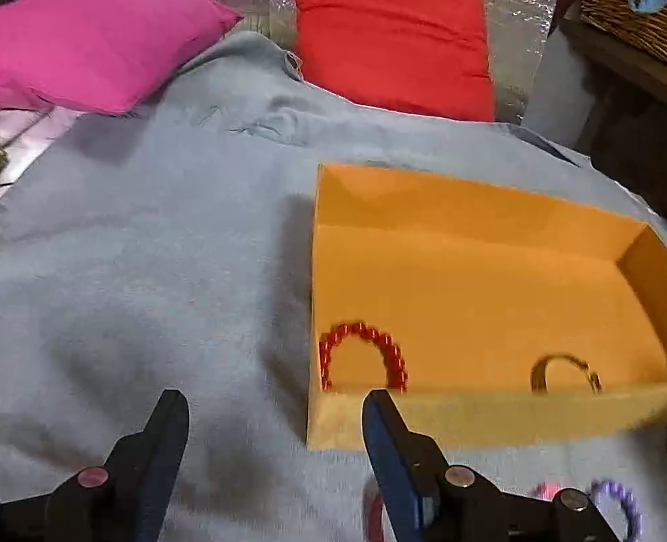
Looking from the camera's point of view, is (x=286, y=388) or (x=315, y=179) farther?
(x=315, y=179)

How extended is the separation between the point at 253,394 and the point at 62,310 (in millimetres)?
153

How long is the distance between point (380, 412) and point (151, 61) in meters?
0.392

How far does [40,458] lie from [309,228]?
0.892 ft

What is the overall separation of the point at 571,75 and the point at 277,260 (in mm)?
1038

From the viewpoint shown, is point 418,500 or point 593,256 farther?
point 593,256

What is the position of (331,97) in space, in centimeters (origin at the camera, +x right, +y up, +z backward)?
(0.3, 27.0, -59.4)

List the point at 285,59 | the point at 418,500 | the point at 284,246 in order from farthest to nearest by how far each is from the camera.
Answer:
the point at 285,59 > the point at 284,246 > the point at 418,500

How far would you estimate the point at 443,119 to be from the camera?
24.42 inches

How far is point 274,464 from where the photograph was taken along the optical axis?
0.197 m

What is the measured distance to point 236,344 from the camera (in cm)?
25.0

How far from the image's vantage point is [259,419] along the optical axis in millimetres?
215

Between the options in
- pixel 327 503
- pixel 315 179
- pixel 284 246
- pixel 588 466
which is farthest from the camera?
pixel 315 179

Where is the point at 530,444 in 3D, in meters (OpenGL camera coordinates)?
(0.129, -0.106, -0.220)

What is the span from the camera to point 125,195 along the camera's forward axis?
1.155 feet

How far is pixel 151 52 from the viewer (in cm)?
34.3

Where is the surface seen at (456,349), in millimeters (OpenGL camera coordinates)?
(85, -52, -267)

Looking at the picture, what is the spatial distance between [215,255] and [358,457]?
18.6cm

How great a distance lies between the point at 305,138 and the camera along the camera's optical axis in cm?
46.9

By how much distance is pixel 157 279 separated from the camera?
0.279 metres

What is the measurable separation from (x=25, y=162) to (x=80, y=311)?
1.025 ft

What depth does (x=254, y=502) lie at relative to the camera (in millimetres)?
179

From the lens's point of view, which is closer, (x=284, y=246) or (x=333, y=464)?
(x=333, y=464)
